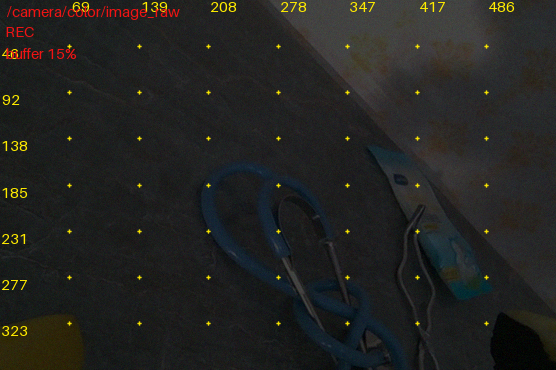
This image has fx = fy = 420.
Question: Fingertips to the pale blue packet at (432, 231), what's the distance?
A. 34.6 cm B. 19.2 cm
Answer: A.

